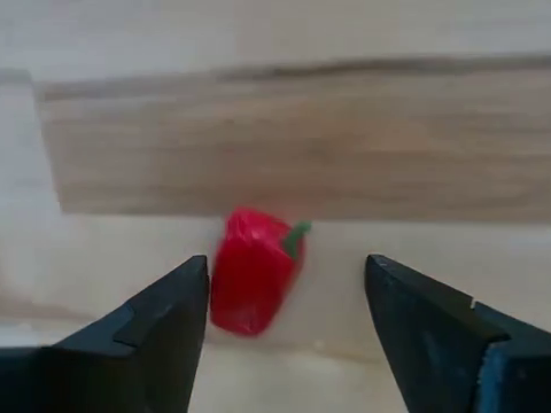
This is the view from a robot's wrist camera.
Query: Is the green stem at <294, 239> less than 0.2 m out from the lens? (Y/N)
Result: Y
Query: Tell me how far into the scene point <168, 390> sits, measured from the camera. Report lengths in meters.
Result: roughly 0.069 m
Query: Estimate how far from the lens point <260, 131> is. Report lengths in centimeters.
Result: roughly 10.3 cm
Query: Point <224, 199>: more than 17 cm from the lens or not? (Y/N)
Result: N
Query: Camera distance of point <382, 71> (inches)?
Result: roughly 3.7 in
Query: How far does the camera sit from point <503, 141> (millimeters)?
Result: roughly 99 mm
